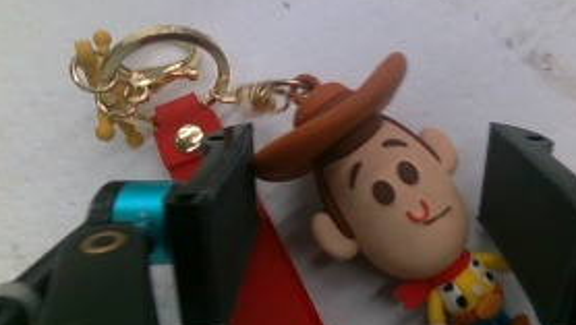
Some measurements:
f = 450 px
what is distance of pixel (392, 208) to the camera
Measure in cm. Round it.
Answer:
I'd estimate 9 centimetres.
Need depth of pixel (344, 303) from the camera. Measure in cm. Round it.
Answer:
11 centimetres from the camera.
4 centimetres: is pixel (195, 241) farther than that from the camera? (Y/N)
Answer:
Y
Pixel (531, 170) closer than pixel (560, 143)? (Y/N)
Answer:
Y
